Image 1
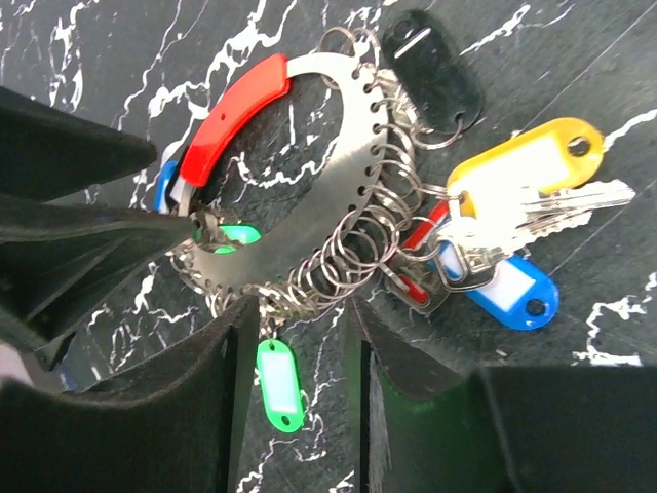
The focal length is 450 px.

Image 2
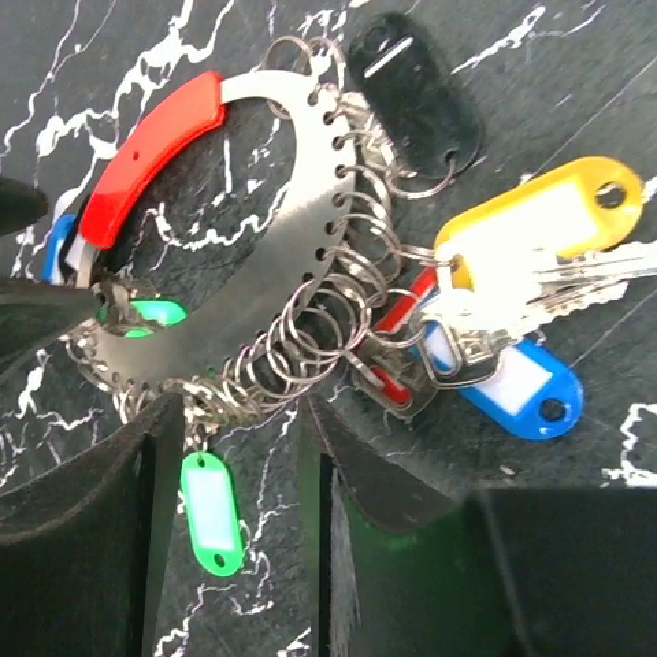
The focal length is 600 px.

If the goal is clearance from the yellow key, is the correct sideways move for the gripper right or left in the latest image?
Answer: left
